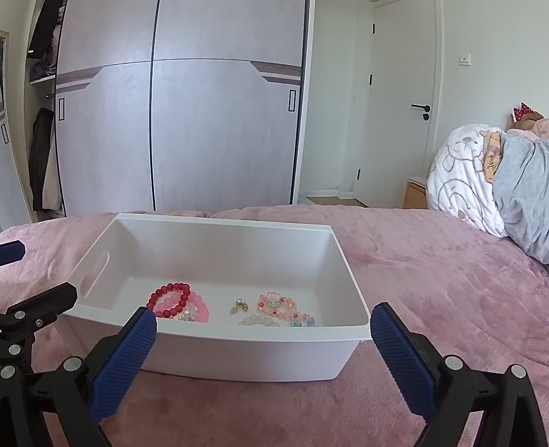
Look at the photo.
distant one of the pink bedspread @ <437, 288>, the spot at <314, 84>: the spot at <314, 84>
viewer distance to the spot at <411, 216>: 0.69 meters
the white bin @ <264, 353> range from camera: 0.21 meters
